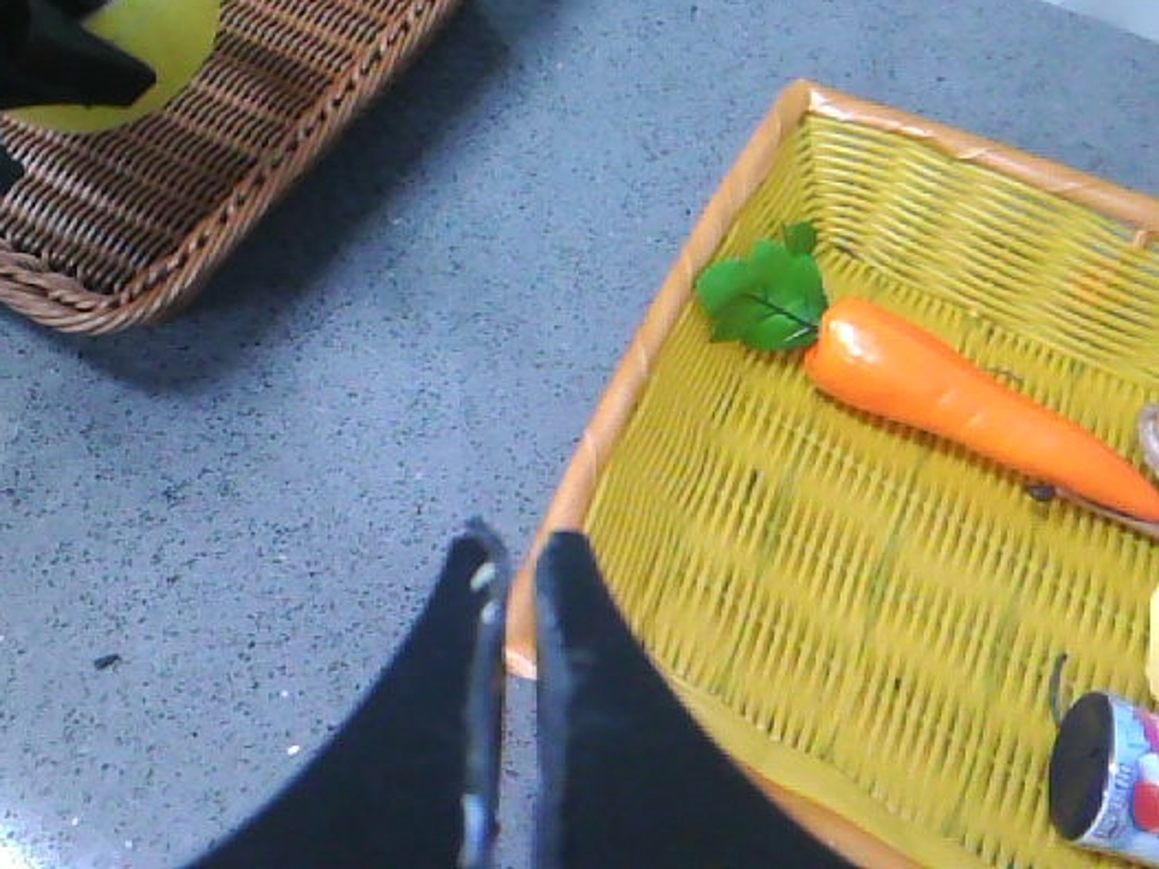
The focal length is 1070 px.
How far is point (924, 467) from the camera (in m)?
0.43
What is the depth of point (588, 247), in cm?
49.7
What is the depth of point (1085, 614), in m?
0.40
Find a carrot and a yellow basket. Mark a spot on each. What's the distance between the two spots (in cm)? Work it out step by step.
Carrot: pixel (876, 361), depth: about 41.4 cm
Yellow basket: pixel (861, 603), depth: about 39.8 cm
Difference across the image: about 8.9 cm
Depth difference = 41.4 - 39.8 = 1.6 cm
Straight-line distance = sqrt(difference across the image^2 + depth difference^2) = sqrt(8.9^2 + 1.6^2) = 9.0 cm
